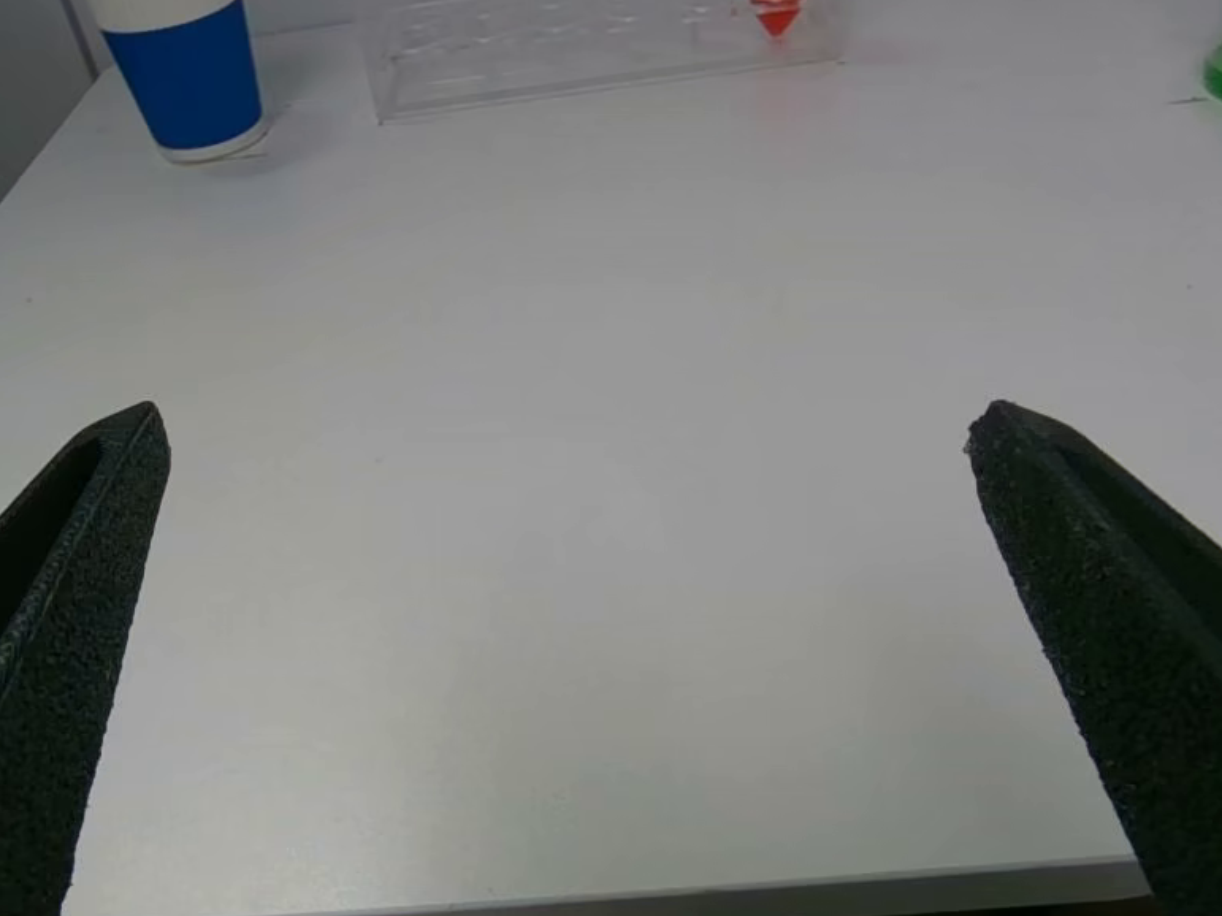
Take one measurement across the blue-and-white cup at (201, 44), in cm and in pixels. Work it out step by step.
Real size ≈ 6.5 cm
Opposite edges: (122, 73), (247, 28)
Size in pixels = √((247 - 122)² + (73 - 28)²) = 133 px
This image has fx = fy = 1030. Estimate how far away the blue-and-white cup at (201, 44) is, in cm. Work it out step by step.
Depth = focal length × real size / size in pixels = 1030 × 6.5 / 133 = 50.3 cm
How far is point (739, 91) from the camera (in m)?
0.51
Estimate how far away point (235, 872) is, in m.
0.23
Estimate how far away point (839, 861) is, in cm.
21.2
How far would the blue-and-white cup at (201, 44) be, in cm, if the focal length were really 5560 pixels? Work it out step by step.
Depth = focal length × real size / size in pixels = 5560 × 6.5 / 133 = 271.7 cm
